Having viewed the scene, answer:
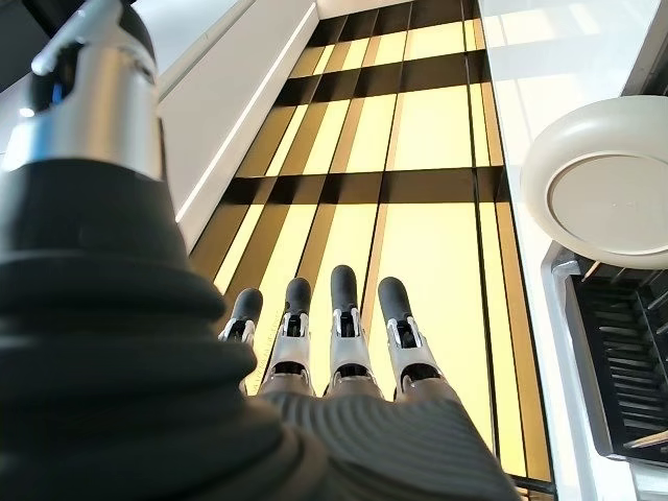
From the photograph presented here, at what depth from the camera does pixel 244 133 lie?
1071 mm

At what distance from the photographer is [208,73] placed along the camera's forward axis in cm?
90.7

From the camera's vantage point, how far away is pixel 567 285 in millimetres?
460

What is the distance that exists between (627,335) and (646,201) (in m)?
0.18

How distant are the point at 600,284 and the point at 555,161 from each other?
0.22 m

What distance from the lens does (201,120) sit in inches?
34.85

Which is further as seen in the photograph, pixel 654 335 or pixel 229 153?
pixel 229 153

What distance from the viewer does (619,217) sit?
332mm

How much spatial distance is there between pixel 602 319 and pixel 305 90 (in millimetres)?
1202

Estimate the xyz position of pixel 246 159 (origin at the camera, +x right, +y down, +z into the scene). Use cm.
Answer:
(-20.9, -24.3, 107.9)

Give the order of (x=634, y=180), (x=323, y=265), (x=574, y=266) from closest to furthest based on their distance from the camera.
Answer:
(x=634, y=180) → (x=574, y=266) → (x=323, y=265)

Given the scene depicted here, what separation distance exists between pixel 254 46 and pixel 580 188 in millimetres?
1088

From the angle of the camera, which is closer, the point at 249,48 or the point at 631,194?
the point at 631,194

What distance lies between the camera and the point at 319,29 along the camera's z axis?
1669 millimetres

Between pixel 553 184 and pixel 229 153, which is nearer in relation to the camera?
pixel 553 184

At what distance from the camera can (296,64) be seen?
1.45 metres

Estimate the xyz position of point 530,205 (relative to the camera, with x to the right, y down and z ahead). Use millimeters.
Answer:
(246, -31, 372)

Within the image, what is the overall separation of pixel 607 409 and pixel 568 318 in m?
0.12

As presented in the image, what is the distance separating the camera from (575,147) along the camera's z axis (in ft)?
1.05

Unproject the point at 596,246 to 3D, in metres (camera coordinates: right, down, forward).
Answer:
(0.303, 0.014, 0.355)

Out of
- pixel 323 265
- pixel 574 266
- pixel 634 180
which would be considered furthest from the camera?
pixel 323 265

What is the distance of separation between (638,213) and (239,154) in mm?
930

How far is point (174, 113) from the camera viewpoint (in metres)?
0.80
